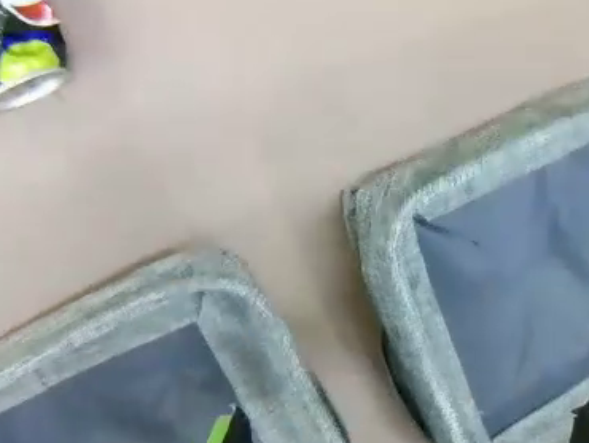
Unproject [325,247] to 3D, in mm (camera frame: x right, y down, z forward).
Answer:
(18, 15, 332)

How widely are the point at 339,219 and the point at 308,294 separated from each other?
0.05 m

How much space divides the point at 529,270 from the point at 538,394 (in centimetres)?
8.8

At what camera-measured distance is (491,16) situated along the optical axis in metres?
0.34

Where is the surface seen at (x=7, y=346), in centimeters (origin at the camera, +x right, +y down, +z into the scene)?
(-15.9, 6.4, 28.5)

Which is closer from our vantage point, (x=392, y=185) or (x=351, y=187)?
(x=392, y=185)

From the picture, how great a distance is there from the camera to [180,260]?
295 mm

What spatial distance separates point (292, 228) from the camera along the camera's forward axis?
329 millimetres

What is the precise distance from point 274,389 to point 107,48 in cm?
21.5

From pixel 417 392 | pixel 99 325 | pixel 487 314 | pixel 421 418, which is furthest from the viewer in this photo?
pixel 487 314

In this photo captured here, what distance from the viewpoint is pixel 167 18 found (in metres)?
0.31

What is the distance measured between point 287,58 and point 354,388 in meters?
0.20

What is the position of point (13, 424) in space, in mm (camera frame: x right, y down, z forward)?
(-173, 116, 305)

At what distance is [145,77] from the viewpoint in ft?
1.02

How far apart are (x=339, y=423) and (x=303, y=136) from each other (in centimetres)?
17.2

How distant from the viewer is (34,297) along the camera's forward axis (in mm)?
311

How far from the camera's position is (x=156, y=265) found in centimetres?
30.6

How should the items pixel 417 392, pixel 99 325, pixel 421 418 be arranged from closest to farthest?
pixel 99 325
pixel 417 392
pixel 421 418

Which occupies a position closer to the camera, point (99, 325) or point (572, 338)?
point (99, 325)

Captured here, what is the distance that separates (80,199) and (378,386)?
0.21 meters

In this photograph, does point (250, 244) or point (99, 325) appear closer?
point (99, 325)

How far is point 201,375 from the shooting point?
320 millimetres

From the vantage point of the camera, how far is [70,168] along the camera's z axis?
309 mm
